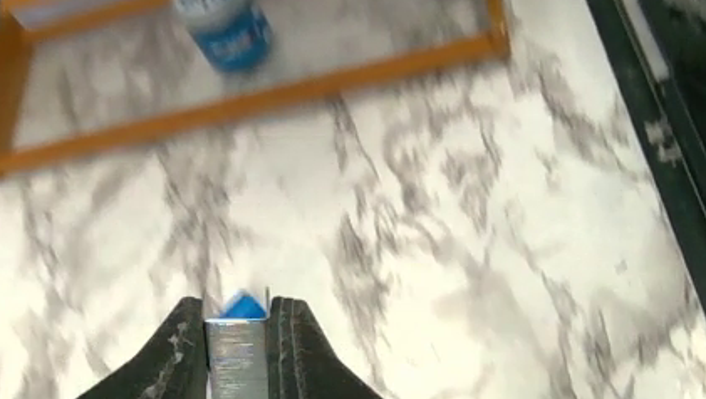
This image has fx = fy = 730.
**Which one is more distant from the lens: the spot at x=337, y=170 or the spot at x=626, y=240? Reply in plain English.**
Looks like the spot at x=337, y=170.

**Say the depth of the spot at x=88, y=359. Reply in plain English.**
I'd say 54.1 cm.

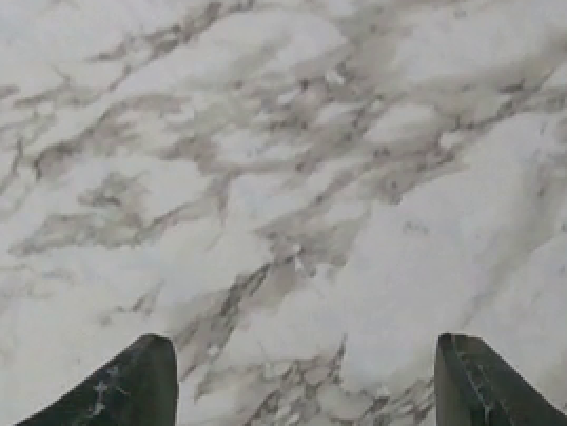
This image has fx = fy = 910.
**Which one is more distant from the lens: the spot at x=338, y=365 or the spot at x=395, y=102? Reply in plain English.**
Looks like the spot at x=395, y=102.

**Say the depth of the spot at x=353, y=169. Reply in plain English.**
I'd say 47.4 cm.

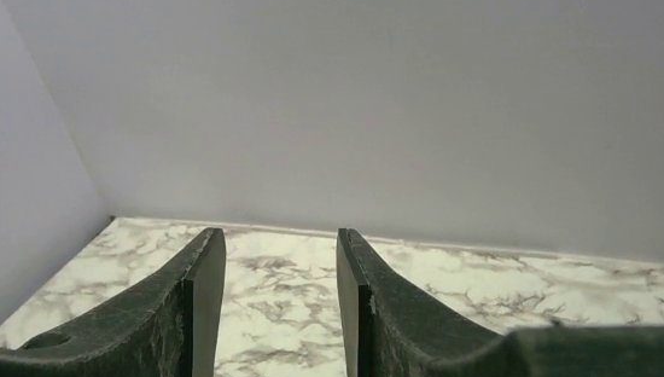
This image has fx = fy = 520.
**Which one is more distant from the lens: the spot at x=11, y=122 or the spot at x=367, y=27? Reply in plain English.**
Looks like the spot at x=11, y=122.

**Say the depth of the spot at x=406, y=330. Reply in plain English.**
I'd say 7.8 cm.

